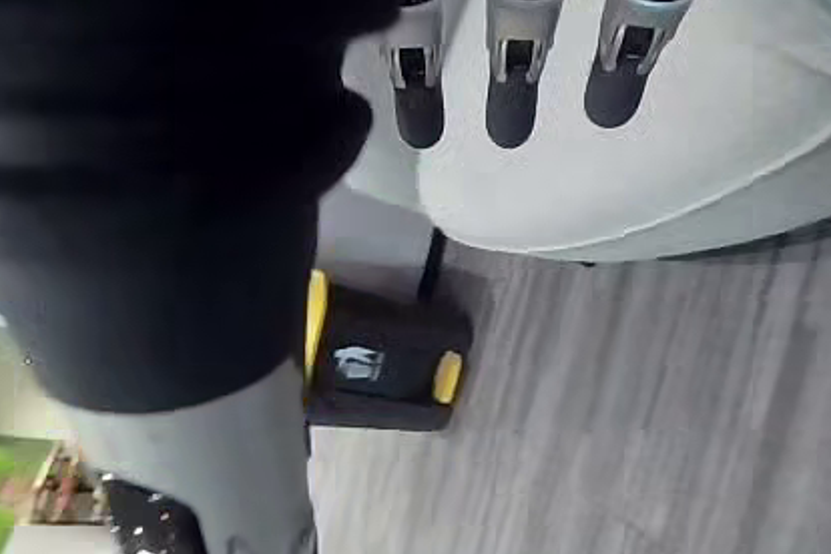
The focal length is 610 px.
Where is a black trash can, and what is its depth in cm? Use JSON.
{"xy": [384, 358], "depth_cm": 136.5}
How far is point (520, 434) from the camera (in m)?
1.19
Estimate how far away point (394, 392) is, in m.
1.39
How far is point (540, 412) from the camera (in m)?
1.15
